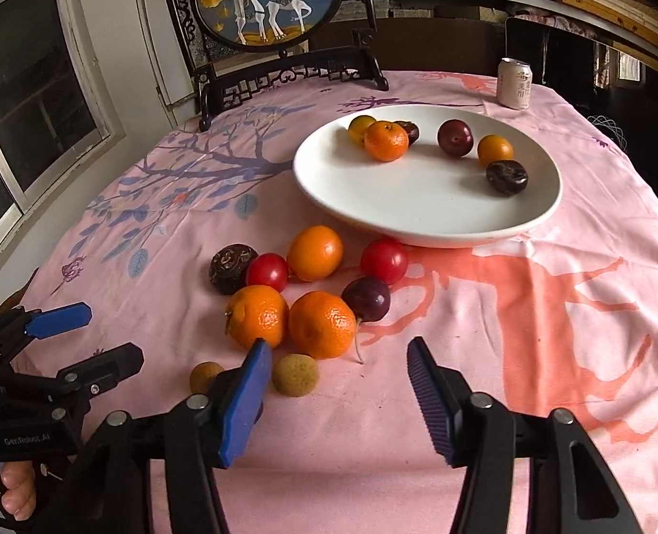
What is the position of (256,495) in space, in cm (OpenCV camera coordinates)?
(-3.8, 11.5, 11.3)

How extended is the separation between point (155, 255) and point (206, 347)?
0.137 meters

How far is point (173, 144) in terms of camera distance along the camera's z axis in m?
0.505

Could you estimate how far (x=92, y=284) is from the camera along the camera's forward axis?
254 mm

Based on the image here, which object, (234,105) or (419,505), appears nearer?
(419,505)

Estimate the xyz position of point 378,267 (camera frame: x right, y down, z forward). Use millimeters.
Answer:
(31, 0, 181)

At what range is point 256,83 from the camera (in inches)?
20.88

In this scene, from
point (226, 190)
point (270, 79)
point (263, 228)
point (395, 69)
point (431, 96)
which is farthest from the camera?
point (395, 69)

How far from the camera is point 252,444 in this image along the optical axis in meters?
0.136

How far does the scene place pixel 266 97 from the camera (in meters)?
0.563

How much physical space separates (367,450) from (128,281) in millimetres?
261

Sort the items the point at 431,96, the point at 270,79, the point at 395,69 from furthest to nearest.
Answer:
the point at 395,69, the point at 270,79, the point at 431,96

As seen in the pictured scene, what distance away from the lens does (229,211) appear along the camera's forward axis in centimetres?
28.7

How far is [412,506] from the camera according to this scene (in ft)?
0.319

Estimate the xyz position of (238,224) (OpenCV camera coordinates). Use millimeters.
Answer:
(-85, -40, 269)

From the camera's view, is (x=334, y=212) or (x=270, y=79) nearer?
(x=334, y=212)

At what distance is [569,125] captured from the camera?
0.323 m

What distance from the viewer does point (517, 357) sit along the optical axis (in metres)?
0.142

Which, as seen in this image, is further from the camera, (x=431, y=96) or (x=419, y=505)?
(x=431, y=96)

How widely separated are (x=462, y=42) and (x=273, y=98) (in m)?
0.867

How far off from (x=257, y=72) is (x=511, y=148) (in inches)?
20.45

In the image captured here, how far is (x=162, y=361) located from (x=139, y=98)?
58.64 inches

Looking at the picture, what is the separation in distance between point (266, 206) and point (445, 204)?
0.165 m
